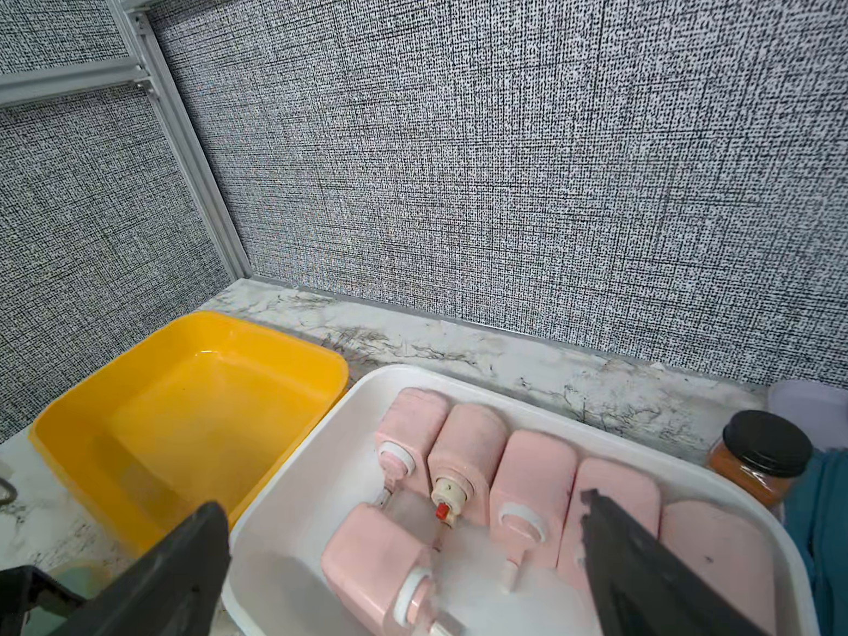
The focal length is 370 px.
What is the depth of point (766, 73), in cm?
31.7
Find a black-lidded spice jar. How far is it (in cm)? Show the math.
Position in the image: (760, 452)
Edges: (738, 486), (784, 419)
Size in pixels = sqrt((784 - 738)^2 + (486 - 419)^2) = 81 px
Physical size: about 5.4 cm
Depth = focal length * physical size / size in pixels = 370 * 5.4 / 81 = 24.7 cm
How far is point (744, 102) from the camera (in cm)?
33.3
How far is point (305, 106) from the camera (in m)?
0.589
